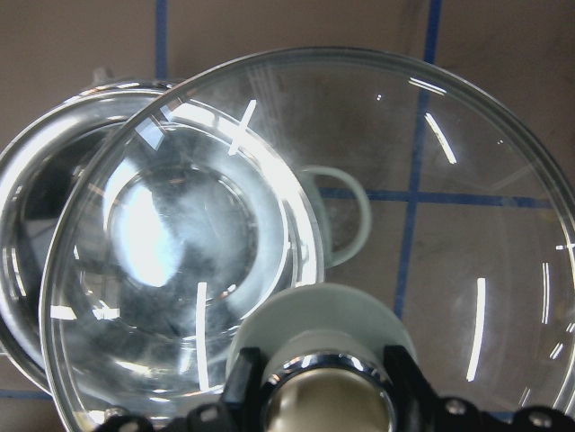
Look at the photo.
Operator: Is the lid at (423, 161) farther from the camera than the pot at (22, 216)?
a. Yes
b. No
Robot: a.
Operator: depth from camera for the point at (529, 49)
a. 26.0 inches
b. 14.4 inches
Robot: b.
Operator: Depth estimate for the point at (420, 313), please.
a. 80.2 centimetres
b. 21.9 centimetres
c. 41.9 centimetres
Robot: c.
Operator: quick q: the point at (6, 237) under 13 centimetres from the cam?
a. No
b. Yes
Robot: a.
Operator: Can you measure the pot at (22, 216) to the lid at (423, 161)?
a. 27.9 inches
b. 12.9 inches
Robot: b.
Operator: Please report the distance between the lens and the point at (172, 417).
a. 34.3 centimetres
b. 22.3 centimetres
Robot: b.
